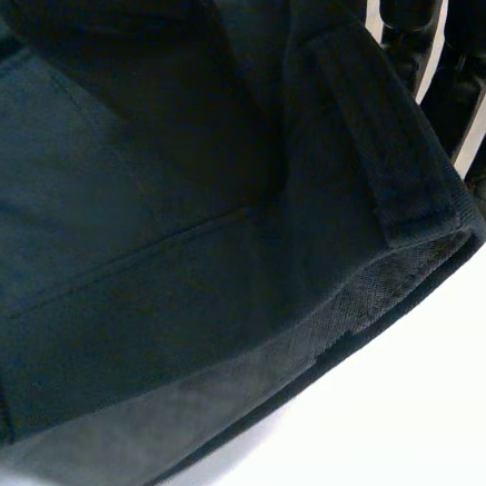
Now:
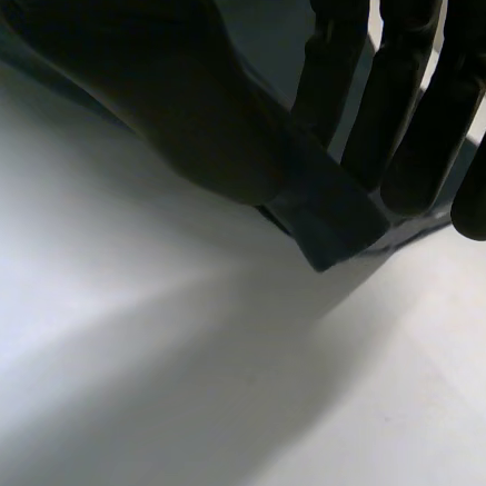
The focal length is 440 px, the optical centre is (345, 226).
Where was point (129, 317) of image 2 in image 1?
out of view
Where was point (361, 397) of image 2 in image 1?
out of view
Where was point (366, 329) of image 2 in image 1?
out of view
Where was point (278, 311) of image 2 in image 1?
out of view
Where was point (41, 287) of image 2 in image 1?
out of view
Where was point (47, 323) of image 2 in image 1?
out of view
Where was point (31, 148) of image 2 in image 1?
out of view
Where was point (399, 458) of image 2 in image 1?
out of view
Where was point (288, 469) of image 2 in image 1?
out of view
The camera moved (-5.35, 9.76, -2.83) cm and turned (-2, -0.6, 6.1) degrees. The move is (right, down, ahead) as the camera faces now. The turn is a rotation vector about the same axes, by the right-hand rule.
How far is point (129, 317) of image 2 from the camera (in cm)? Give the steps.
Match in image 1: out of view, so can't triangulate
Depth by eye ≈ 19.5 cm
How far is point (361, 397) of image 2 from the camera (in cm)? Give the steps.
Match in image 1: out of view, so can't triangulate
Depth by eye ≈ 22.2 cm
